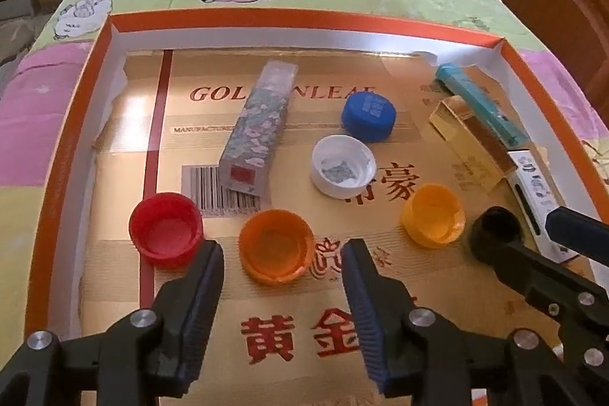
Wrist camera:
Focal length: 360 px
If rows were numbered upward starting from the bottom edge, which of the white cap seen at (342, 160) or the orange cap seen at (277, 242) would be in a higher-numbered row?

the white cap

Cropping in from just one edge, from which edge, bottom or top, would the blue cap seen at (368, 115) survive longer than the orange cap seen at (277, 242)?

bottom

